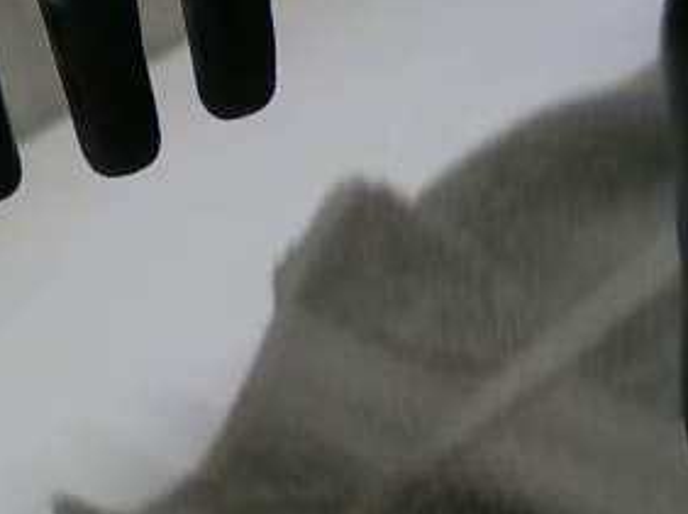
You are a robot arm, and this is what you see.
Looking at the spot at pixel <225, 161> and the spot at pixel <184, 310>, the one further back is the spot at pixel <225, 161>.
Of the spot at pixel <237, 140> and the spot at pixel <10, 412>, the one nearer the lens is the spot at pixel <10, 412>.
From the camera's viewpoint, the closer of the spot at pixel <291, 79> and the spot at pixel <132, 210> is the spot at pixel <132, 210>.
